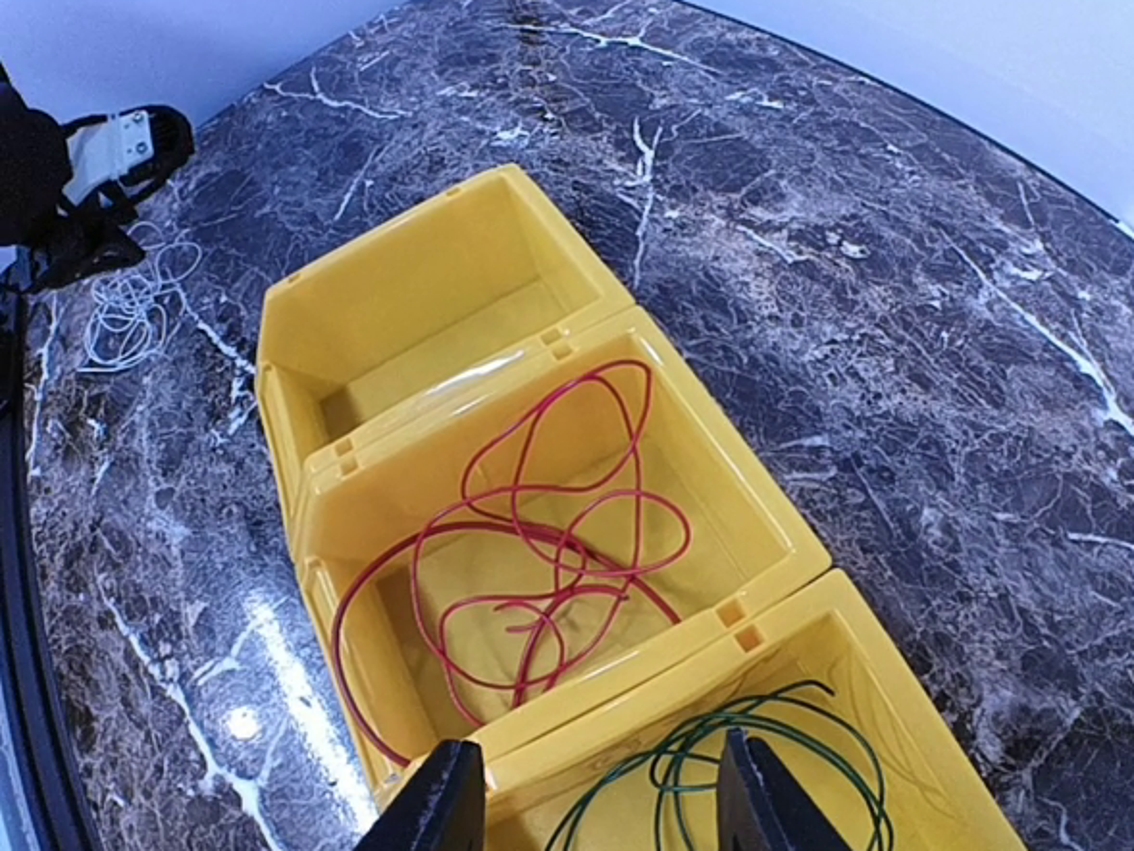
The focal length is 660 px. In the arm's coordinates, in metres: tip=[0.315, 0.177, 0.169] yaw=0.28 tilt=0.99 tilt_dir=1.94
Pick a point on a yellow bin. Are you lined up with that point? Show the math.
Yellow bin: pixel (955, 846)
Where the gripper would land, going straight down: (657, 783)
Error right in the picture ≈ 0.093 m
Error up in the picture ≈ -0.030 m
Picture right, in the arm's axes = (cos(yaw), sin(yaw)) = (cos(0.28), sin(0.28)) = (0.961, 0.276)
Picture up, in the arm's axes = (-sin(yaw), cos(yaw)) = (-0.276, 0.961)
Move = error right × picture right + error up × picture up = 0.093 × (0.961, 0.276) + (-0.030) × (-0.276, 0.961) = (0.098, -0.003) m
Target = tip + move = (0.315, 0.177) + (0.098, -0.003) = (0.413, 0.174) m
Distance to move = √(0.098² + (-0.003)²) = 0.098 m
Lined up (within 0.02 m)? 0.098 ≥ 0.02, so no
